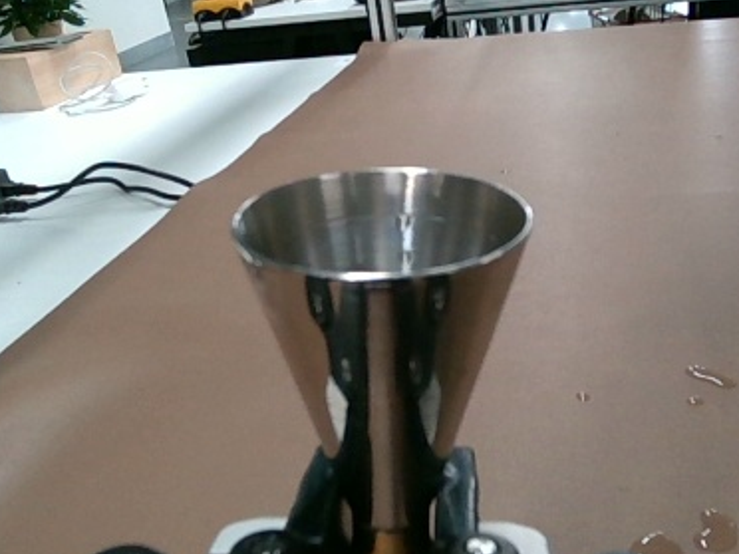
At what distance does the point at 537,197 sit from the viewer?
66.7 centimetres

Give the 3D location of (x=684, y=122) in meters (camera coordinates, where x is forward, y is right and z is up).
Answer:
(0.792, 0.339, 0.166)

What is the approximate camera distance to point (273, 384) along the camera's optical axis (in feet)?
1.552

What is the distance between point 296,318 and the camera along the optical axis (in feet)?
0.358

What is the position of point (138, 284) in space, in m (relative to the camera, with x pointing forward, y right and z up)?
(0.627, -0.181, -0.005)

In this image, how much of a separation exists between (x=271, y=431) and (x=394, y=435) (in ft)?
1.067

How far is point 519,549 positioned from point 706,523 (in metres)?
0.236

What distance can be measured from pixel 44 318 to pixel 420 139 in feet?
1.449

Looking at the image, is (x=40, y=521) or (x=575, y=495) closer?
(x=575, y=495)

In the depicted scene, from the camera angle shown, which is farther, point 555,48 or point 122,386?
point 555,48

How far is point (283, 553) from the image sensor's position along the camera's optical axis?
0.129 metres

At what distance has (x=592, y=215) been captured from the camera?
0.616m

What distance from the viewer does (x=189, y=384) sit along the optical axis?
0.488 metres

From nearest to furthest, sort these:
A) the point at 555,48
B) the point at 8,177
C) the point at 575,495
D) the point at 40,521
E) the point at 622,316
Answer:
the point at 575,495 < the point at 40,521 < the point at 622,316 < the point at 8,177 < the point at 555,48

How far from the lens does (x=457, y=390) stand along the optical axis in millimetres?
119

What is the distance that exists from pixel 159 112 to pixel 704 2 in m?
1.368

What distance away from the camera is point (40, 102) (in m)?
1.338

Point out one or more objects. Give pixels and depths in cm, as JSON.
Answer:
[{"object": "small steel hourglass jigger", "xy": [380, 318], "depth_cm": 10.5}]
